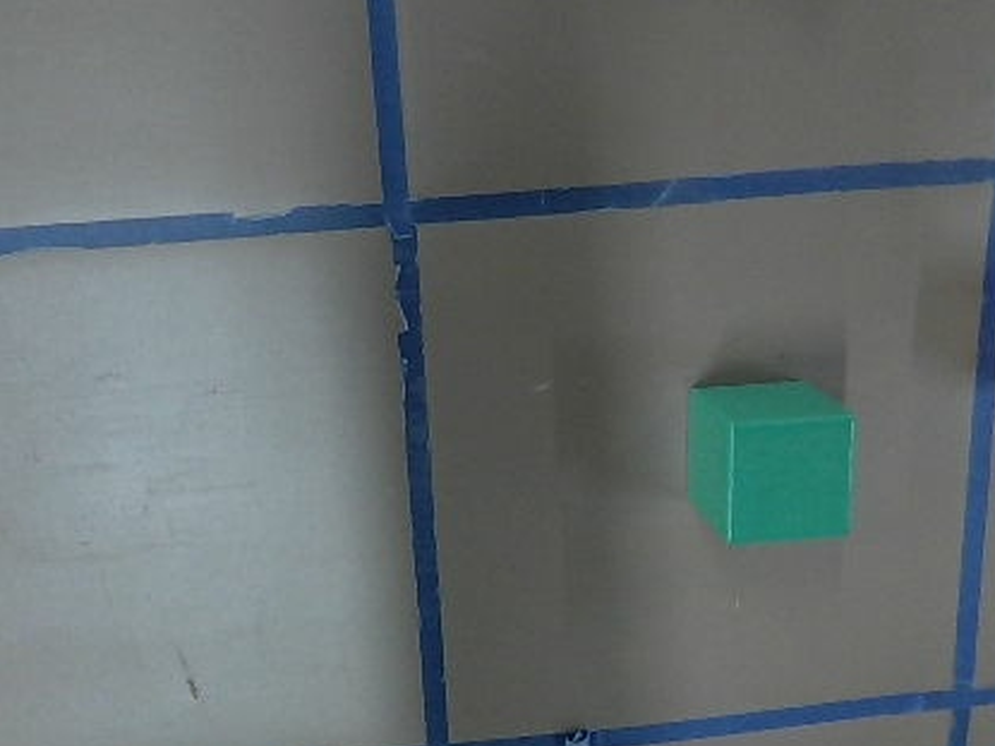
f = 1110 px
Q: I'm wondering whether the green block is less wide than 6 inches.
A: yes
